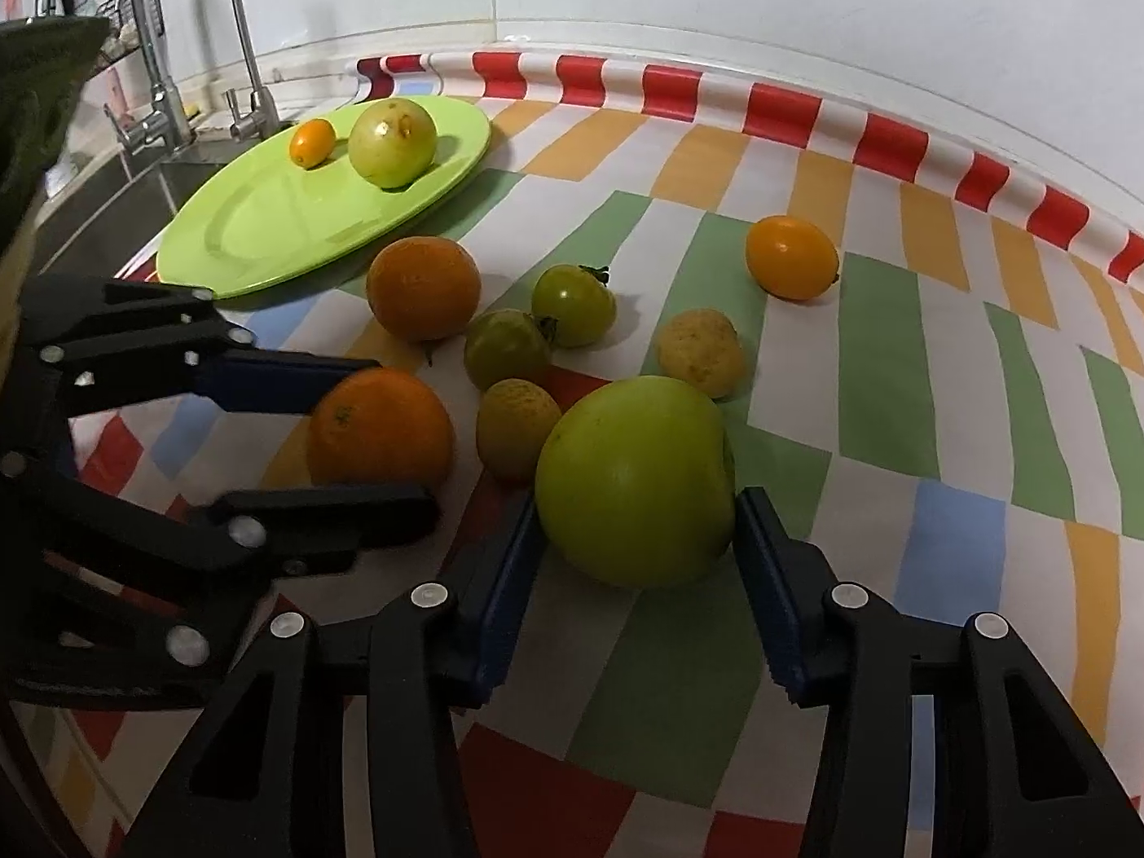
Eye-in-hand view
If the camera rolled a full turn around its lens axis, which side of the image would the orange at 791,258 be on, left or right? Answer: right
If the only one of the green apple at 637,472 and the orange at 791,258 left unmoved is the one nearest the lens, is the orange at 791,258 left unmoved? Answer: no
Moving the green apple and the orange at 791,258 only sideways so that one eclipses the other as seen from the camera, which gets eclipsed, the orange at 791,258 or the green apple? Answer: the orange
